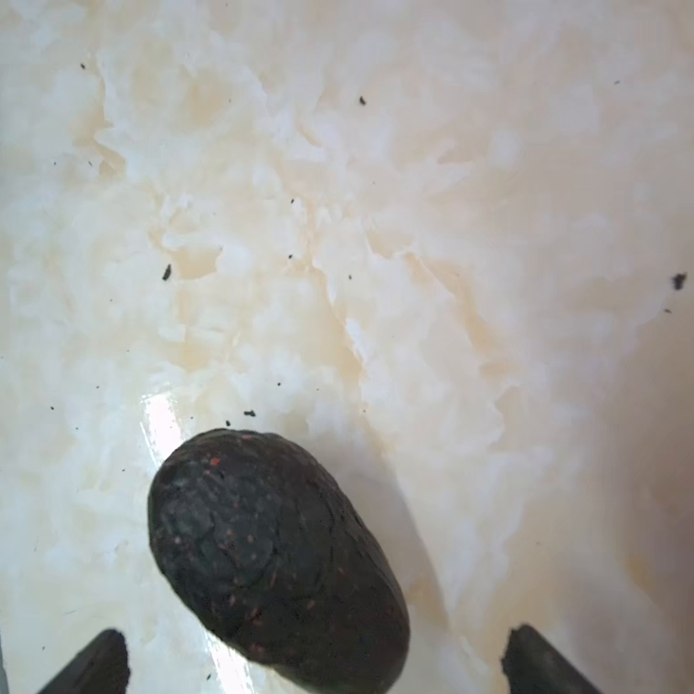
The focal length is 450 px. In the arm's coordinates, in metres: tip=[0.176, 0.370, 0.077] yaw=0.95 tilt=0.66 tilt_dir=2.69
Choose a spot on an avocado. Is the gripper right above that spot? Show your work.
Avocado: at (270, 556)
Where the gripper would land: (317, 623)
Error right in the picture ≈ -0.012 m
Error up in the picture ≈ 0.016 m
Picture right, in the arm's axes = (cos(yaw), sin(yaw)) = (cos(0.95), sin(0.95)) = (0.582, 0.813)
Picture up, in the arm's axes = (-sin(yaw), cos(yaw)) = (-0.813, 0.582)
Move = error right × picture right + error up × picture up = -0.012 × (0.582, 0.813) + 0.016 × (-0.813, 0.582) = (-0.020, 0.000) m
Target = tip + move = (0.176, 0.370) + (-0.020, 0.000) = (0.156, 0.370) m
Distance to move = √((-0.020)² + 0.000²) = 0.02000 m
Lined up (within 0.02 m)? 0.02000 ≥ 0.02, so no
